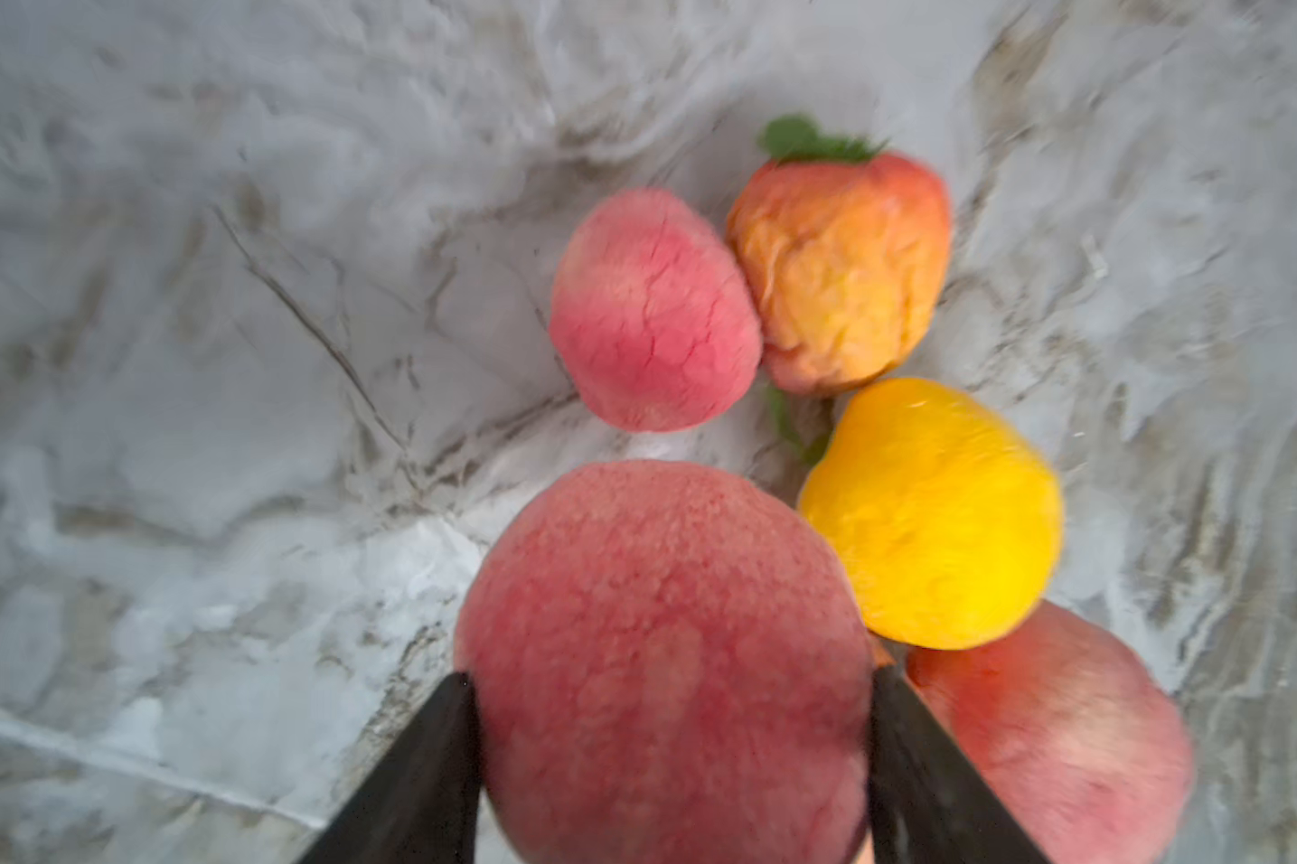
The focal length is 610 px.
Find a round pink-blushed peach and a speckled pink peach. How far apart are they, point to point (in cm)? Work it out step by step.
Round pink-blushed peach: pixel (1060, 718), depth ≈ 15.6 cm
Speckled pink peach: pixel (657, 330), depth ≈ 14.7 cm
Offset in the image plane ≈ 13.8 cm
Depth offset = 15.6 − 14.7 = 0.9 cm
Distance = √(offset in the image plane² + depth offset²) = √(13.8² + 0.9²) = 13.8 cm
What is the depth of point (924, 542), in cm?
15.1
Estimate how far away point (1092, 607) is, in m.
0.23
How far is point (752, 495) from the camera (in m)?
0.10
